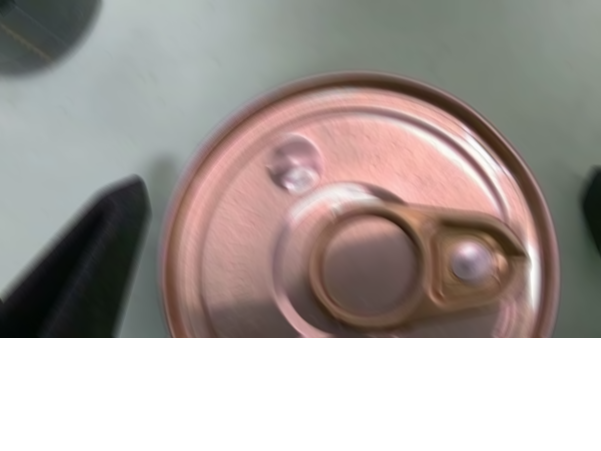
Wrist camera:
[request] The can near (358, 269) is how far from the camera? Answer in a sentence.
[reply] Looking through the camera, the can near (358, 269) is about 8.9 centimetres away.
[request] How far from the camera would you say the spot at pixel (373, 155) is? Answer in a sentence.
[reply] The spot at pixel (373, 155) sits 9.4 centimetres from the camera.
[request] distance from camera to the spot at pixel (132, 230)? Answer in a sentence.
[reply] From where the picture was taken, the spot at pixel (132, 230) is about 11.0 centimetres away.
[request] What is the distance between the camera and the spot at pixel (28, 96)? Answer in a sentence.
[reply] The camera is separated from the spot at pixel (28, 96) by 14.5 centimetres.
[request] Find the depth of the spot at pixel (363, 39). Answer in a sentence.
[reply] Relative to the camera, the spot at pixel (363, 39) sits at a depth of 13.8 centimetres.
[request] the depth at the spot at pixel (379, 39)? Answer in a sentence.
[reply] The distance between the lens and the spot at pixel (379, 39) is 13.8 centimetres.
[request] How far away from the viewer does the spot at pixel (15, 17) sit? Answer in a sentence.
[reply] The depth at the spot at pixel (15, 17) is 13.0 centimetres.
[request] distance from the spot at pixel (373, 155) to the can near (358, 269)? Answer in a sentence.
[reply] The distance of the spot at pixel (373, 155) from the can near (358, 269) is about 1.9 centimetres.
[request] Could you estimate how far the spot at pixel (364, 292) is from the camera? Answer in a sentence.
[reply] Relative to the camera, the spot at pixel (364, 292) sits at a depth of 8.9 centimetres.
